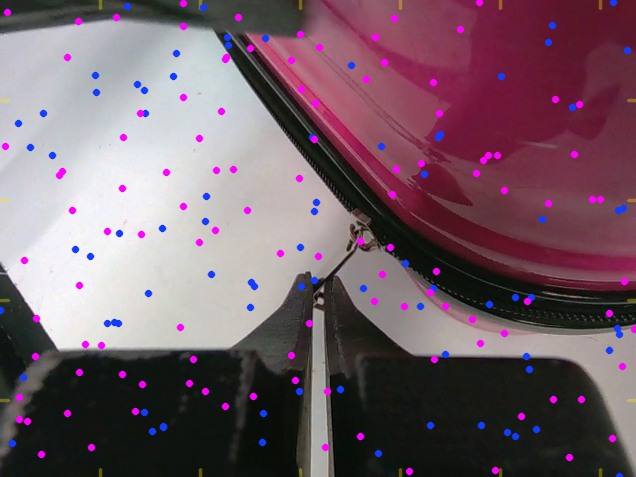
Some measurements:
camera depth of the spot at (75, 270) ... 305 mm
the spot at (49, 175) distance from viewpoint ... 350 mm
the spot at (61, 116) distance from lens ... 373 mm
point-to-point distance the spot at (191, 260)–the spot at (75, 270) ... 106 mm
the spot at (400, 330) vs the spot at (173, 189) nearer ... the spot at (400, 330)
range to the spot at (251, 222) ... 277 mm
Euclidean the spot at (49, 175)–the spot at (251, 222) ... 217 mm
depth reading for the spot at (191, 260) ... 280 mm
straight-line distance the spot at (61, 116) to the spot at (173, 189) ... 170 mm
